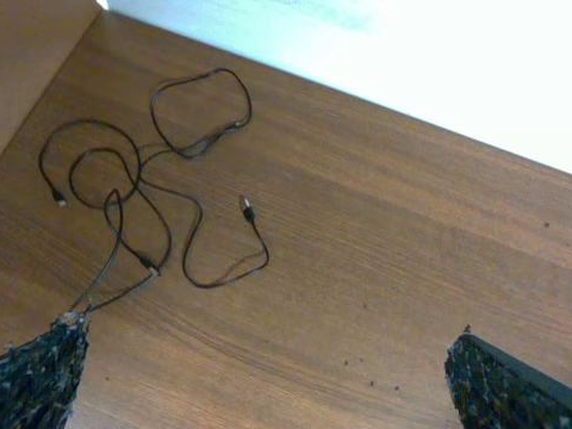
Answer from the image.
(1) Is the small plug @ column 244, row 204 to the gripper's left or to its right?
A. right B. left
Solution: B
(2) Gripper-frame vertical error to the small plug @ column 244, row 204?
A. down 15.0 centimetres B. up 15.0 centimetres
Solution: A
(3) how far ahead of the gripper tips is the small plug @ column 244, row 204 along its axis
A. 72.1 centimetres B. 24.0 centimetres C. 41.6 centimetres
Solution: C
